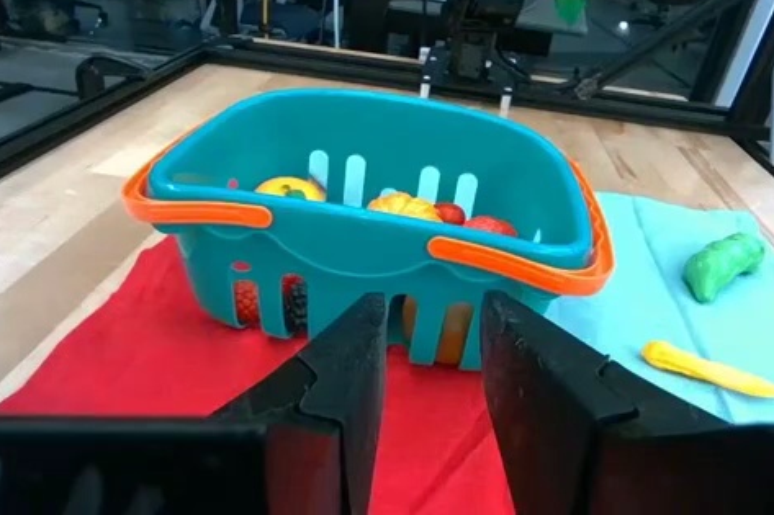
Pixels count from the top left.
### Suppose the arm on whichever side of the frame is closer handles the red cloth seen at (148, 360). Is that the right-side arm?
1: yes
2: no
2

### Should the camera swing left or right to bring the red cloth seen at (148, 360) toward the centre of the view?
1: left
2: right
1

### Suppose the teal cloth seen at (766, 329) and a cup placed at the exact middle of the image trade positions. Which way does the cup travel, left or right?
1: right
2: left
1

